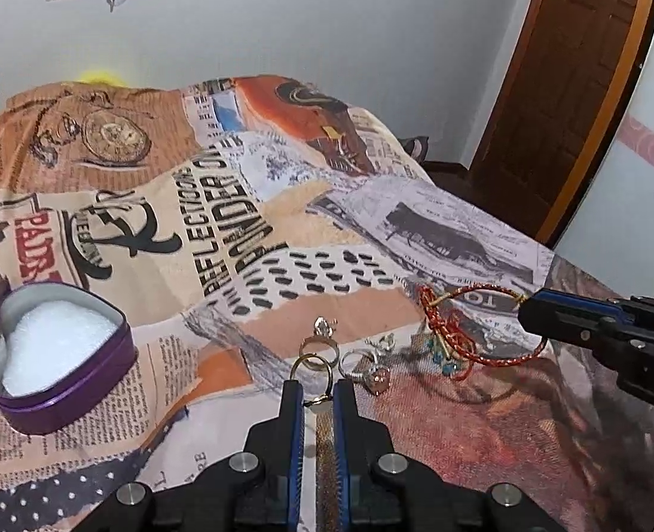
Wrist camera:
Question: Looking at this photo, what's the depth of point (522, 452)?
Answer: 13.4 centimeters from the camera.

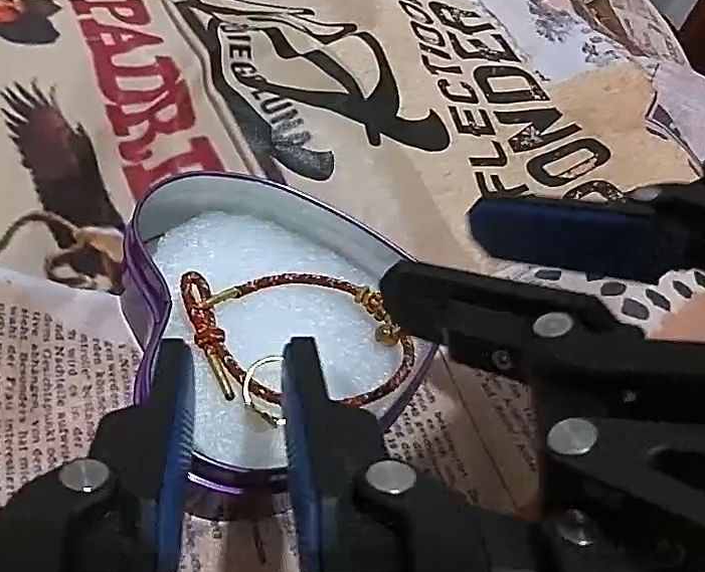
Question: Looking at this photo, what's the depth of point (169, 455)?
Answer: 8.9 centimeters from the camera.

